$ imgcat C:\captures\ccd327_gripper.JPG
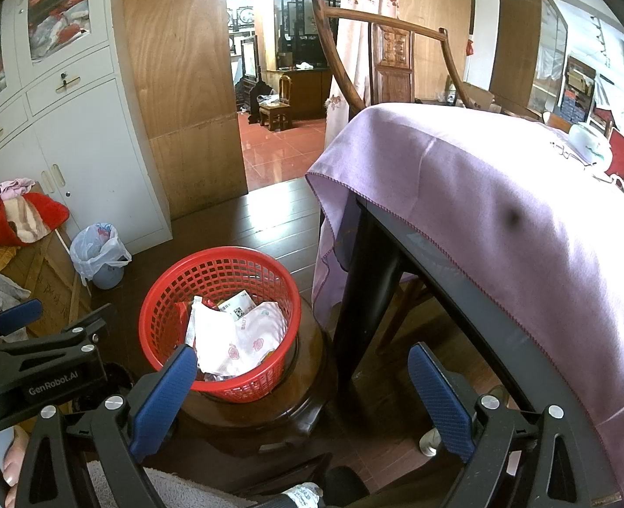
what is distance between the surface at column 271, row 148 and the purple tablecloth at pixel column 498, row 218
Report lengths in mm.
2521
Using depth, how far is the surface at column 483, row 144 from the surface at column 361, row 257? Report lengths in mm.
236
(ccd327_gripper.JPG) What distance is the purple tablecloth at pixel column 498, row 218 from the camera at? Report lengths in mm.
154
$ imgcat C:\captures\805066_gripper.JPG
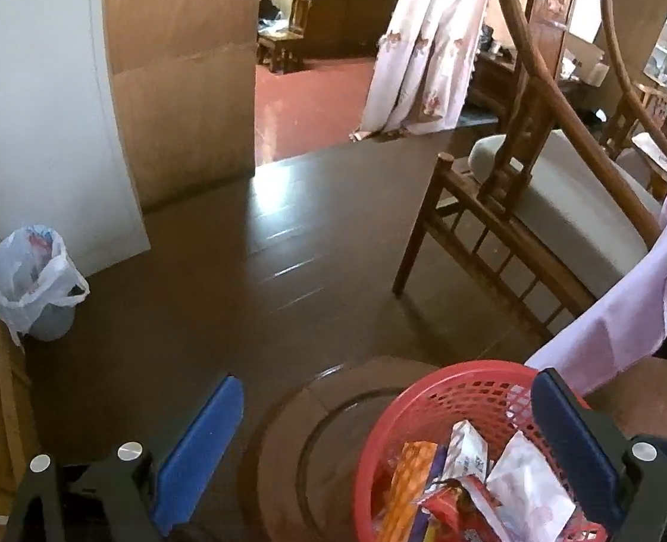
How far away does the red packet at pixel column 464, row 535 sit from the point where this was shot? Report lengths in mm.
180
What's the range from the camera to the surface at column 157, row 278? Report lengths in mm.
975
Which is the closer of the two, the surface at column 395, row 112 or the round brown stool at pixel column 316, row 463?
round brown stool at pixel column 316, row 463
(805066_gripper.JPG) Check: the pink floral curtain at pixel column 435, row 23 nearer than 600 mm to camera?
no
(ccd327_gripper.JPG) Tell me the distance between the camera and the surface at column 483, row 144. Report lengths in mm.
193
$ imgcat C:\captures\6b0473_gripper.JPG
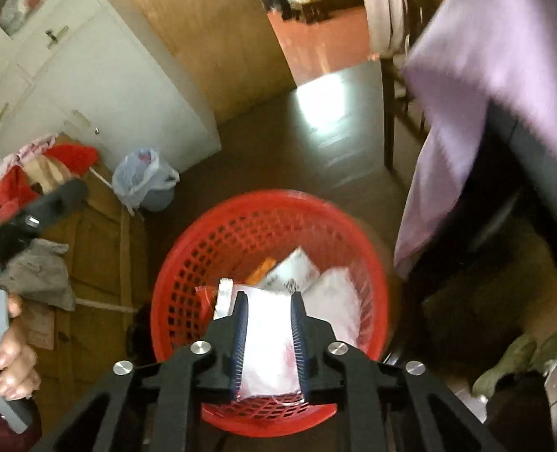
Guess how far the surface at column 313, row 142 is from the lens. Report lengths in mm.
1031
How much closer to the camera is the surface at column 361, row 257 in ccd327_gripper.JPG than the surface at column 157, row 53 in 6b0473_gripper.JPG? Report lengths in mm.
382
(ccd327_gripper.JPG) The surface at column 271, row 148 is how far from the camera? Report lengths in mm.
2416
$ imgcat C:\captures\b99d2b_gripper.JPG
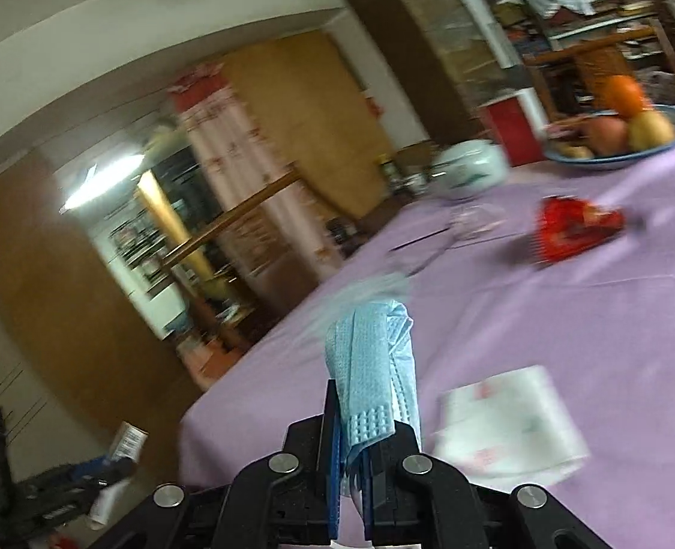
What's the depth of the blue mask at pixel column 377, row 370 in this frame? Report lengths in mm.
106
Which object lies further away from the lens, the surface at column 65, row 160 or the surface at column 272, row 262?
surface at column 65, row 160
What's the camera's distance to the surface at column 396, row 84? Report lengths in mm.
2461
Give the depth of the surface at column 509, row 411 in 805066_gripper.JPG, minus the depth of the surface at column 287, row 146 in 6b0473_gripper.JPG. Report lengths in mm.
-799
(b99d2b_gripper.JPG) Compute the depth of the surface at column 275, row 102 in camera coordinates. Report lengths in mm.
2118
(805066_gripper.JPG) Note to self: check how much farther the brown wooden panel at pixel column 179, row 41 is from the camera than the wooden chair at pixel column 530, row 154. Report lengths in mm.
430
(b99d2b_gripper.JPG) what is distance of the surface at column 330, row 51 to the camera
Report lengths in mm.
2456
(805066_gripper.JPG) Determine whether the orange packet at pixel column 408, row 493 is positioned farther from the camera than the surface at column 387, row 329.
no
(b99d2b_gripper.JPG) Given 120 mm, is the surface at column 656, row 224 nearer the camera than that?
no
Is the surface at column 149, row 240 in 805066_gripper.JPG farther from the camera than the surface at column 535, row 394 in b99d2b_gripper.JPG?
yes
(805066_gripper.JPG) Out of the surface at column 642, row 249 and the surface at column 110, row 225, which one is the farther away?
surface at column 110, row 225
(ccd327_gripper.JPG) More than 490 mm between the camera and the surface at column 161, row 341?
no
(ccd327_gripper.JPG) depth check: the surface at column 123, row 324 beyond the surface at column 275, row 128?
no
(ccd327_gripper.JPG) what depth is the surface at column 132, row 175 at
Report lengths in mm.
926
